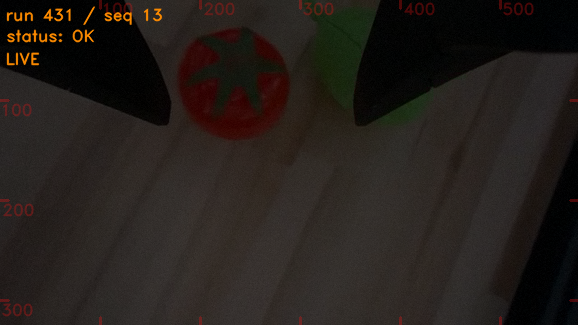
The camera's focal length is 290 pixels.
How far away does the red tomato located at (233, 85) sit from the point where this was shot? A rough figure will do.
I'd say 13 centimeters.
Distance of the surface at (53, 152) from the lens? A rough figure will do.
Roughly 16 centimeters from the viewpoint.
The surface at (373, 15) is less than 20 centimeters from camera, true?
Yes
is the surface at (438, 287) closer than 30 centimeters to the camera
Yes
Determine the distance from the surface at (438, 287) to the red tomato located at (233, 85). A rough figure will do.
Around 16 centimeters.
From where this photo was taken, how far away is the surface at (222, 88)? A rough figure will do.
Close to 13 centimeters.
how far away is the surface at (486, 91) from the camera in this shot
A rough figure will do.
The surface at (486, 91) sits about 18 centimeters away.
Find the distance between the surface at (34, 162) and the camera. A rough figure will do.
Estimated at 16 centimeters.
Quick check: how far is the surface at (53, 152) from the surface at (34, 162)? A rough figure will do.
roughly 1 centimeter
